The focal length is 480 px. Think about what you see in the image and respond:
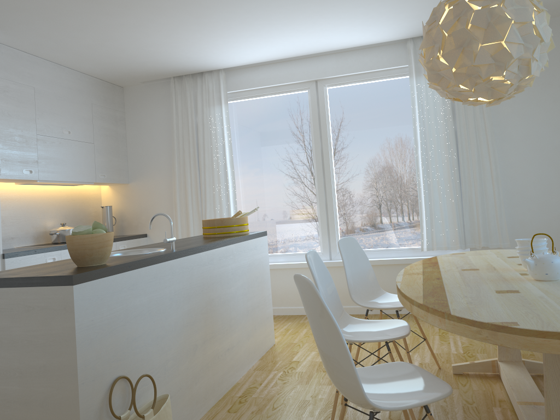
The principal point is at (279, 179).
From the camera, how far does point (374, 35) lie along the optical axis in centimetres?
461

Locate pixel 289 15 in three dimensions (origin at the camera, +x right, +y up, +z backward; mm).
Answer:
(79, 1345, -3973)

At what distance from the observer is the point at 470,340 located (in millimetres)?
3750

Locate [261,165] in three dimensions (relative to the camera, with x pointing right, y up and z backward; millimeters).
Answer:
(-203, 149, -5353)

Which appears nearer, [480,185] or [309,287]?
[309,287]

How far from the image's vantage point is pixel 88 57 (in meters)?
4.61

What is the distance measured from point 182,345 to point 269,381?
2.89ft

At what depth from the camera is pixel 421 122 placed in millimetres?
4756

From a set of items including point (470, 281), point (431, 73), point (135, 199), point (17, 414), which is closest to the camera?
point (17, 414)

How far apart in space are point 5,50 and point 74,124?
3.18 feet

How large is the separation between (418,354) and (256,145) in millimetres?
2790

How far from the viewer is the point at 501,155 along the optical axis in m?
4.58

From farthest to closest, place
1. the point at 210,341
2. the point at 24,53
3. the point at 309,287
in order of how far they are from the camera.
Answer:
1. the point at 24,53
2. the point at 210,341
3. the point at 309,287

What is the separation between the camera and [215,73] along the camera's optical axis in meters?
5.39

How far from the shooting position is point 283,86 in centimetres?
527

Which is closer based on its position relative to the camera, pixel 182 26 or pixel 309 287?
pixel 309 287

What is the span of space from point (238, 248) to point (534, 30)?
7.41 feet

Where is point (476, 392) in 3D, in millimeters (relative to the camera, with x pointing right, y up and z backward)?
(1127, -1223, -2774)

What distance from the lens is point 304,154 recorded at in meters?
5.22

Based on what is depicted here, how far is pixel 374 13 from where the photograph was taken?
160 inches

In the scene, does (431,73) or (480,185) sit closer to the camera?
(431,73)

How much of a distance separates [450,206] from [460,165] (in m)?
0.41

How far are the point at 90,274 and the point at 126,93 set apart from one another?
4.21m
